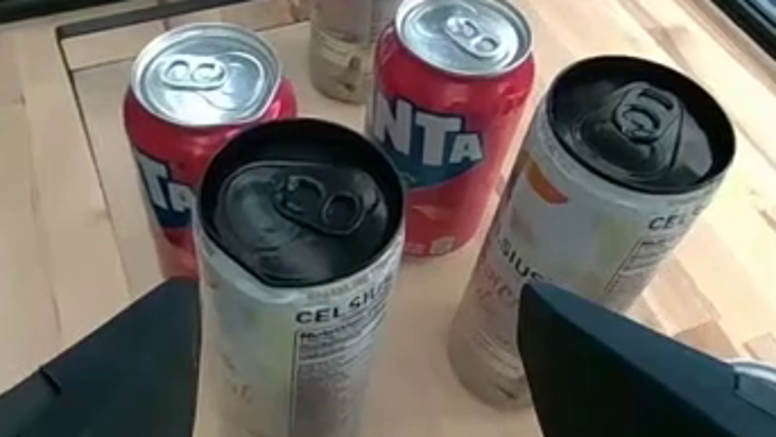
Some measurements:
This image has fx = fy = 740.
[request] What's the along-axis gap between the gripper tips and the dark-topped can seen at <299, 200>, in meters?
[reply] about 0.081 meters
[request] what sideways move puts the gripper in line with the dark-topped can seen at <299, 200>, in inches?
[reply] 0.5 inches to the left
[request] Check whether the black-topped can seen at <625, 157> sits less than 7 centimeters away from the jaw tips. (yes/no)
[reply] no
